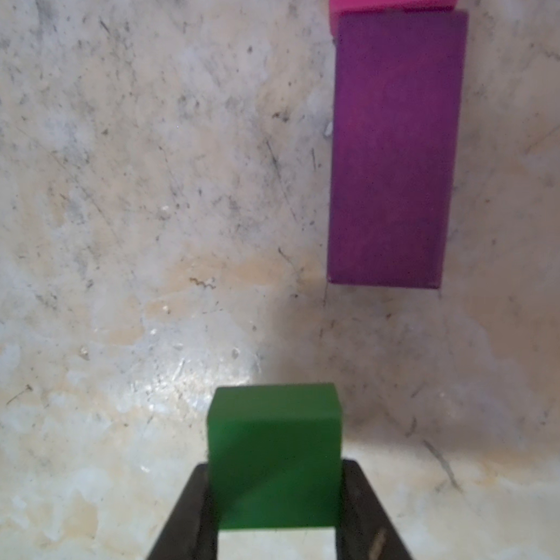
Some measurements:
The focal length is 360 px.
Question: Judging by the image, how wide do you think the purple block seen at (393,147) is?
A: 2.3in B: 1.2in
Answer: B

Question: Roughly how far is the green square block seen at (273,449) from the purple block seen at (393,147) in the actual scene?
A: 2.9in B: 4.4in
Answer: A

